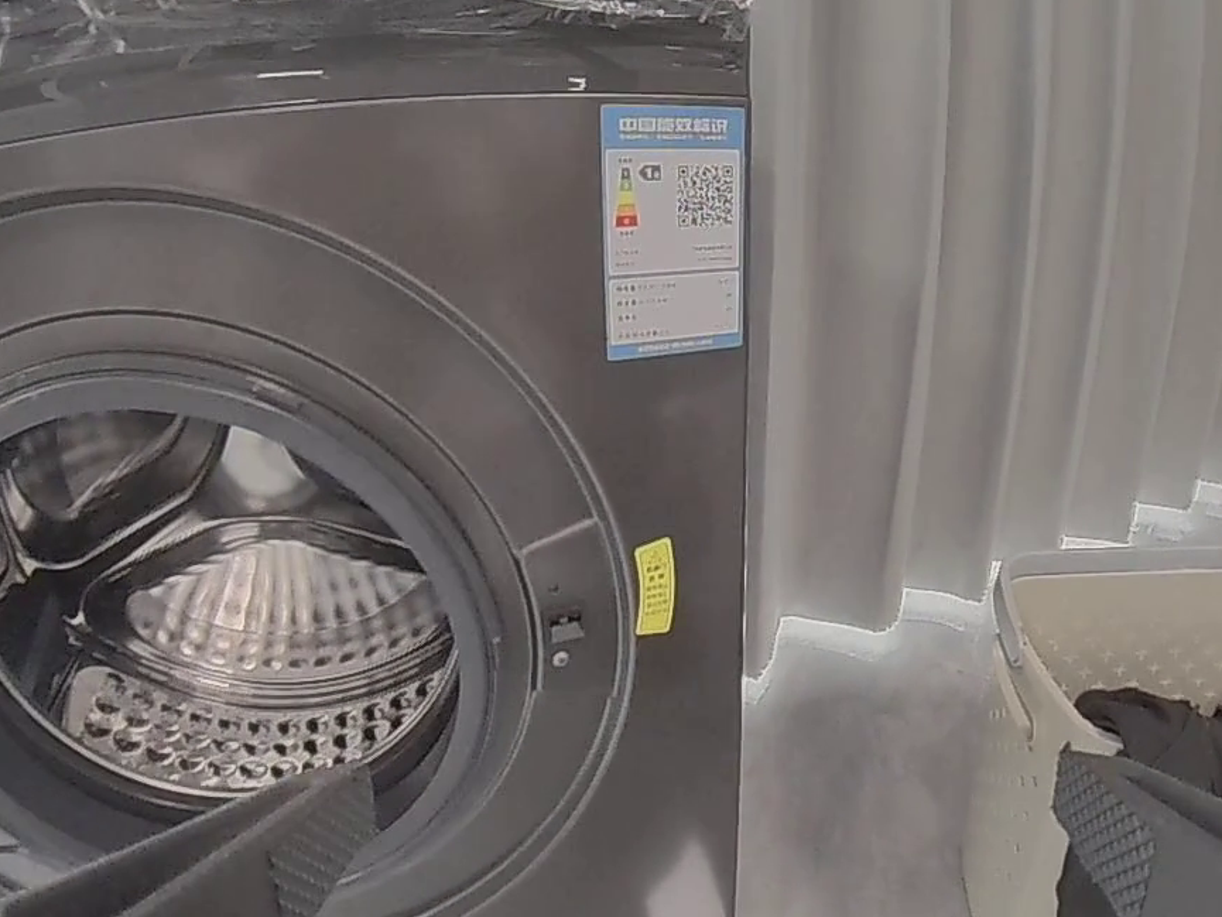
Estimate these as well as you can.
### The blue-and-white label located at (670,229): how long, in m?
0.109

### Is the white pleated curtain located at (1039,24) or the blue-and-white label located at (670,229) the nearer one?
blue-and-white label

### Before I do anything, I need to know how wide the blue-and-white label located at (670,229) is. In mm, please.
62

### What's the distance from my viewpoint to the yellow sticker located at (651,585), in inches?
14.3

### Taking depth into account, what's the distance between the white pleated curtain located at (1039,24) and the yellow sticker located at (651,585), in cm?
88.2

